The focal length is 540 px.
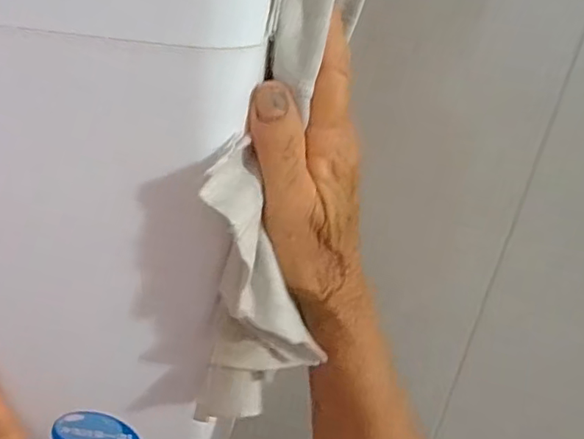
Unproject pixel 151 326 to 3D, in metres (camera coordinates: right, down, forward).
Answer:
(-0.071, 0.054, 0.276)

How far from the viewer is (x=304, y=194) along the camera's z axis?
0.23m

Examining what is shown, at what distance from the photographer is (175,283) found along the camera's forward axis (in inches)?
10.21

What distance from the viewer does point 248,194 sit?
22.4cm

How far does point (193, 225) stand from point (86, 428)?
0.534ft

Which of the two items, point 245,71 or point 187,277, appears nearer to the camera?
point 245,71

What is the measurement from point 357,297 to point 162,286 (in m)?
0.09

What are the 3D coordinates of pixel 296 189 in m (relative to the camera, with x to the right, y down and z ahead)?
(0.002, -0.013, 0.229)

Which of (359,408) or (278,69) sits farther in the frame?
(359,408)

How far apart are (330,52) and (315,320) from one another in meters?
0.13

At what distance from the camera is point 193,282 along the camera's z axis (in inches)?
10.13

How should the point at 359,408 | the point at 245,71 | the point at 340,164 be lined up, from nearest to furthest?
the point at 245,71, the point at 340,164, the point at 359,408

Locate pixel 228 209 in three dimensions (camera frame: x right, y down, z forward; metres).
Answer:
(-0.025, -0.004, 0.213)

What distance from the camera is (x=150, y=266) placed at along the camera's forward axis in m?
0.26

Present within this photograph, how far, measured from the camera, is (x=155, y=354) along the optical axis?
0.29 meters

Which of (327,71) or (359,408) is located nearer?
(327,71)

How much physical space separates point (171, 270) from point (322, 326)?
77mm

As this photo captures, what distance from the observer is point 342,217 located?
0.802 feet

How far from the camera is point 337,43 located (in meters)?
0.23

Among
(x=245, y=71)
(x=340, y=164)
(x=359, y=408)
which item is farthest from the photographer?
(x=359, y=408)

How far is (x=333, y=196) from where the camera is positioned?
0.24 metres

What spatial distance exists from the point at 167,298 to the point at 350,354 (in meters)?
0.09

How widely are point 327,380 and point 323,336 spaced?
2.5 cm
